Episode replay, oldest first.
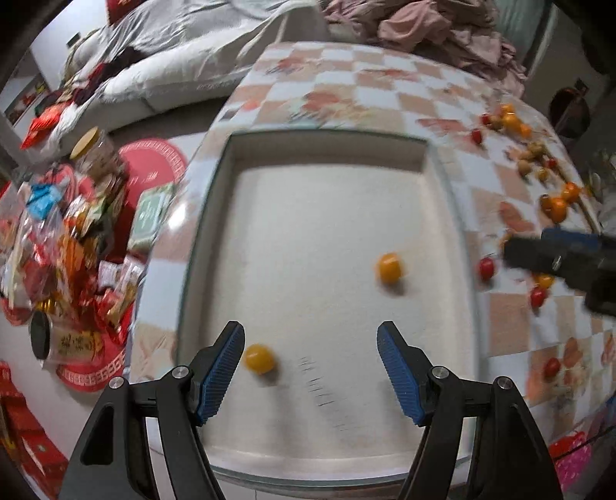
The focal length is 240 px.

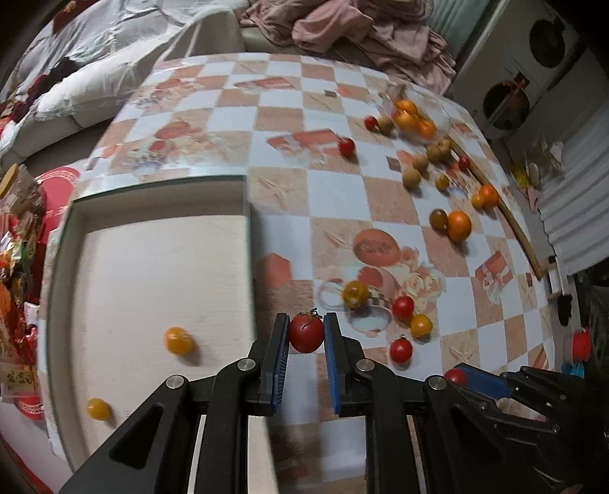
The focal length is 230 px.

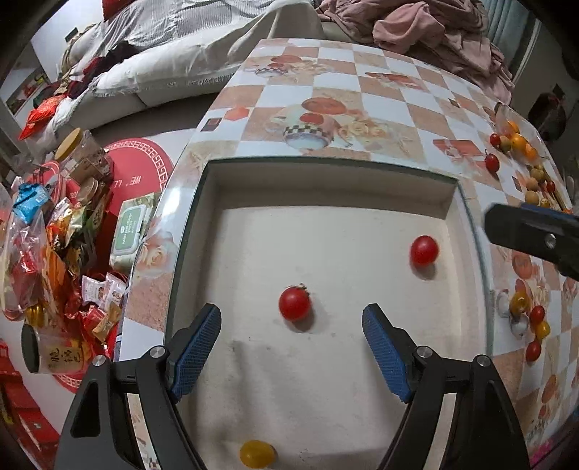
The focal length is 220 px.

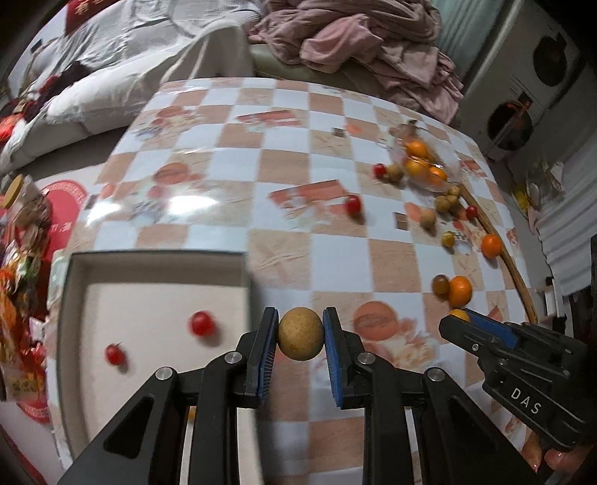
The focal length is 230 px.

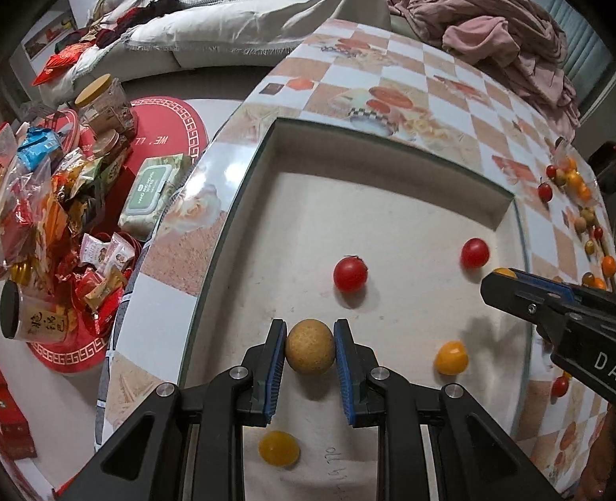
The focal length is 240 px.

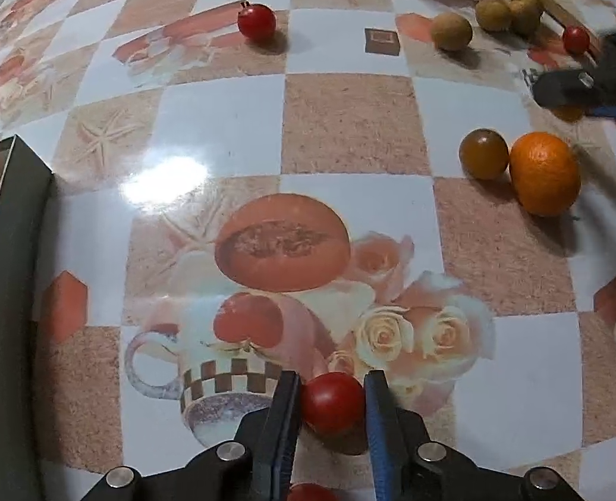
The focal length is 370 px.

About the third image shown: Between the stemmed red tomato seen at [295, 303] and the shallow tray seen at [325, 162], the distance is one hundred one millimetres.
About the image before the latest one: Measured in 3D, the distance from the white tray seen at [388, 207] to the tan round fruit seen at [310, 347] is one hundred eighteen millimetres.
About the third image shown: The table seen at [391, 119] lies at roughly two hundred nineteen millimetres from the camera.
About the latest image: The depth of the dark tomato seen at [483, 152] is one hundred forty millimetres.
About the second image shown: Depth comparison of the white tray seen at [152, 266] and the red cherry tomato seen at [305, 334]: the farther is the white tray.
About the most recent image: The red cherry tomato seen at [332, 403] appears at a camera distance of one hundred six millimetres.
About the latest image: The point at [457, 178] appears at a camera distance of one hundred fifty-five millimetres.
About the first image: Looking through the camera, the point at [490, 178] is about two hundred twenty-nine millimetres away.
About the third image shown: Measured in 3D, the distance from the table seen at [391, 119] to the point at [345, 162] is one hundred forty millimetres.
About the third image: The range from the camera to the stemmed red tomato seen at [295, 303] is one hundred twenty-eight millimetres.
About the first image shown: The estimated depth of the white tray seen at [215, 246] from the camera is one hundred ninety-seven millimetres.
